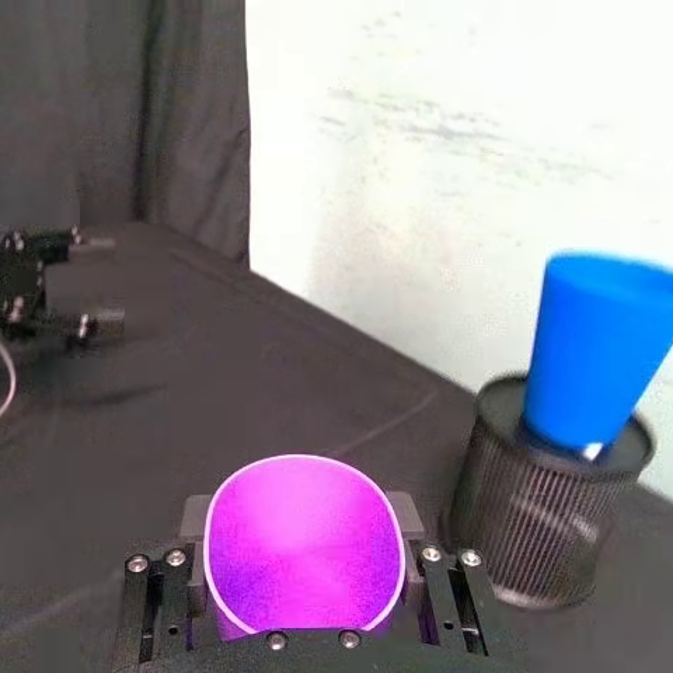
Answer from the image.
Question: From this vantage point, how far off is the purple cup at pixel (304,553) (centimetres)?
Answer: Estimated at 16.8 centimetres.

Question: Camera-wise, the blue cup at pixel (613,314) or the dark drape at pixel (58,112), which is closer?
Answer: Going with the blue cup.

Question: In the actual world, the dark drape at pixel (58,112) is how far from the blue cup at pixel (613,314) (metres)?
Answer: The distance is about 0.740 metres.

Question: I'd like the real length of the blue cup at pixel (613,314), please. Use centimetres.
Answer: I make the blue cup at pixel (613,314) about 9.8 centimetres.

